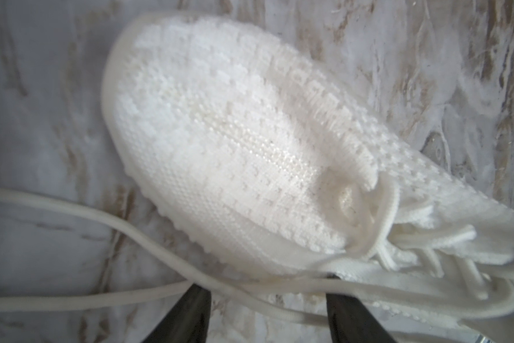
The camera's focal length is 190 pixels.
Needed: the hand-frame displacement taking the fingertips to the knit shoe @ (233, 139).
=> left 0.4 inches / up 2.8 inches / back 0.2 inches
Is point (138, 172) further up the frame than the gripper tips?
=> yes
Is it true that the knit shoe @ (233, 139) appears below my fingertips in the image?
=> no
